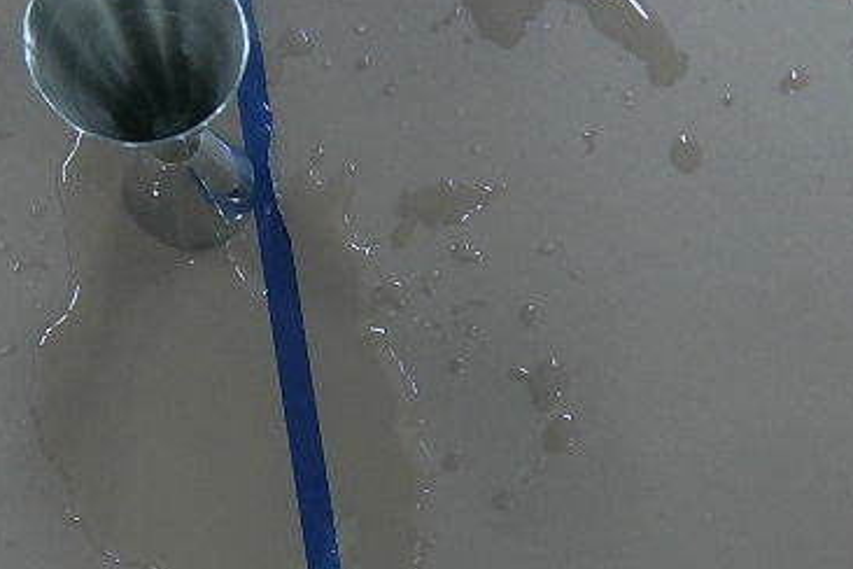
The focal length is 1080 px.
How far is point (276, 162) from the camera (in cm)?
35.4
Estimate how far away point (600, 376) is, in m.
0.359
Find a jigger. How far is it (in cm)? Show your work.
Position in the image: (134, 26)
Edges: (93, 137), (246, 22)
Apparent span = sqrt((246 - 93)**2 + (137 - 22)**2) = 191 px
Physical span ~ 4.5 cm
Depth = focal length * physical span / apparent span = 1080 * 4.5 / 191 = 25.4 cm
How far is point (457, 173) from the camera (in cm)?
36.1
